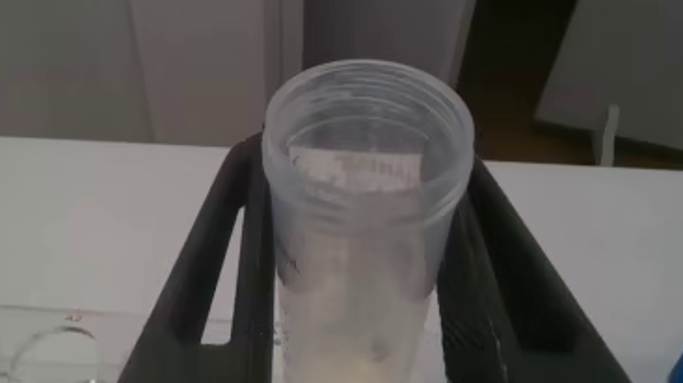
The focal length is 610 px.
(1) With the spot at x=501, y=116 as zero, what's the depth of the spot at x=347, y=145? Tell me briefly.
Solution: Around -144.4 centimetres, I think.
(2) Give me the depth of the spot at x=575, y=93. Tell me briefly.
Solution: Roughly 141.8 centimetres from the viewpoint.
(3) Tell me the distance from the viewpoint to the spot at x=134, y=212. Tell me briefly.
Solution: Maybe 33.1 centimetres.
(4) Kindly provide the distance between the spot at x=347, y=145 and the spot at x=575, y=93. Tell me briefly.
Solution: Best guess: 141.2 centimetres.
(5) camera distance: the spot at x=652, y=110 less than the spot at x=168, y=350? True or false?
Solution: False
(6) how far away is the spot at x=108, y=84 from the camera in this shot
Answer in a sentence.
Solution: I'd say 119.8 centimetres.
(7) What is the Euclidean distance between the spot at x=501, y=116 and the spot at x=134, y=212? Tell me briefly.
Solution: Roughly 136.1 centimetres.
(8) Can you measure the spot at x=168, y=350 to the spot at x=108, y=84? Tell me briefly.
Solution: Close to 123.3 centimetres.
